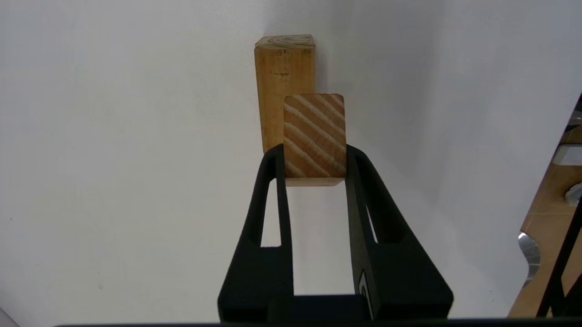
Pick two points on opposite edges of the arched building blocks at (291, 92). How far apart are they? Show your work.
Real size ≈ 3.0 cm
Edges: (258, 95), (315, 90)
Apparent size = √((315 - 258)² + (95 - 90)²) = 57 px
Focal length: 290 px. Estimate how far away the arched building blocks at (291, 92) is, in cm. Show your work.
Distance from the camera = focal length · real size / apparent size = 290 · 3.0 / 57 = 15.3 cm
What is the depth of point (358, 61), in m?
0.180
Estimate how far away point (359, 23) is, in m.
0.169
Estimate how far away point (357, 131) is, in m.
0.205
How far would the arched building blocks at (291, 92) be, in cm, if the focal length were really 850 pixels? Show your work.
Distance from the camera = focal length · real size / apparent size = 850 · 3.0 / 57 = 44.7 cm
